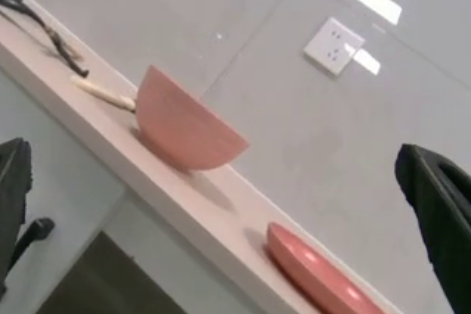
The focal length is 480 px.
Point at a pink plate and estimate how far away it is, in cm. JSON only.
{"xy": [309, 270], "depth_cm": 42.1}
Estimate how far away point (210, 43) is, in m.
1.009
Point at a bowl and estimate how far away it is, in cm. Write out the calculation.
Position in the image: (188, 134)
Opposite edges: (137, 96), (222, 164)
Size in pixels = sqrt((222 - 137)^2 + (164 - 96)^2) = 109 px
Physical size ≈ 11.9 cm
Distance = focal length * physical size / size in pixels = 480 * 11.9 / 109 = 52.4 cm
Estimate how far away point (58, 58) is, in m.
0.637
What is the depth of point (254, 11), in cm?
98.2
